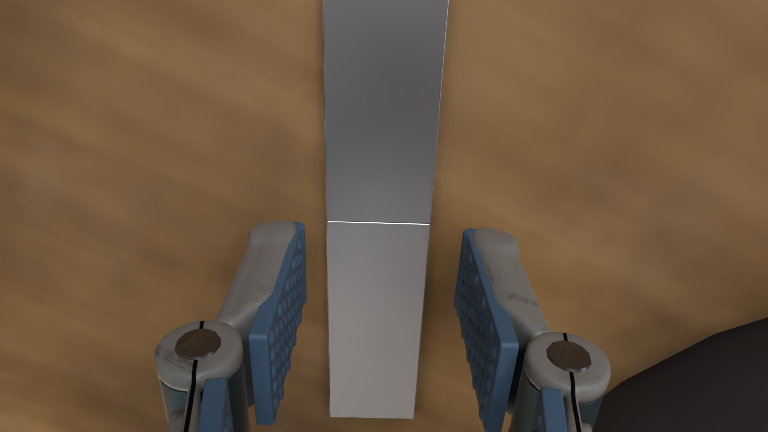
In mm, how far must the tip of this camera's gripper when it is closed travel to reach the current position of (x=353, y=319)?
45

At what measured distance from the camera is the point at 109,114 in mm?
148

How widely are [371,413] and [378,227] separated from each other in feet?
0.249

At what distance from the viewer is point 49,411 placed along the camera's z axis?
0.657ft

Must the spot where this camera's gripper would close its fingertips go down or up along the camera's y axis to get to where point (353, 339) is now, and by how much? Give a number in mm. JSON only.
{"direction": "down", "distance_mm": 21}

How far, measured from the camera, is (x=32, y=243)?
167 millimetres

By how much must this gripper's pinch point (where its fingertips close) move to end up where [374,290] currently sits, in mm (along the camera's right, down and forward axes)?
(-2, 3, 37)

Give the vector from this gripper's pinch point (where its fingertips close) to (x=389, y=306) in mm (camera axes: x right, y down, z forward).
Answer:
(2, 9, 40)

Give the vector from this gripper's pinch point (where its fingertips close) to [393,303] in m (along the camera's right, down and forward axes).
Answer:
(0.003, 0.008, 0.039)

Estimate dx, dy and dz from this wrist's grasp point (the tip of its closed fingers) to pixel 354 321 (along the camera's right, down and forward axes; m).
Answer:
(-0.009, 0.014, 0.042)

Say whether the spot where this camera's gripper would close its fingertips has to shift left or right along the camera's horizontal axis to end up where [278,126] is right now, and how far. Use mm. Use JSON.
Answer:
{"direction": "left", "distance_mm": 28}

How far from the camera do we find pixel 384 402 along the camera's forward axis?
19.5 centimetres

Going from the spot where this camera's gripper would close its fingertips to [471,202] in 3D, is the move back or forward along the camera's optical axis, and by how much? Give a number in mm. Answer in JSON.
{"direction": "forward", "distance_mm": 26}

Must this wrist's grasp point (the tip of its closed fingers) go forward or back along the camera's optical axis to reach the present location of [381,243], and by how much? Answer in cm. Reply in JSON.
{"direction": "forward", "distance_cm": 2.9}

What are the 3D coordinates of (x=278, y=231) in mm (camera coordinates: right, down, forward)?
(-25, 4, 133)

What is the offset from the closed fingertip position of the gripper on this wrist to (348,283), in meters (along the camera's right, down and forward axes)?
(-0.010, 0.001, 0.035)

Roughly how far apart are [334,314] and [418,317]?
27 mm

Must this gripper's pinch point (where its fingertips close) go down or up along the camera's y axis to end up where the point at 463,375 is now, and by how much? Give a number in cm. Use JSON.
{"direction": "down", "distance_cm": 3.6}

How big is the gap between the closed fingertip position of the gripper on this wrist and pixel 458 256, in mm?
42

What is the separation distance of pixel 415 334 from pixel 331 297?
1.19 inches
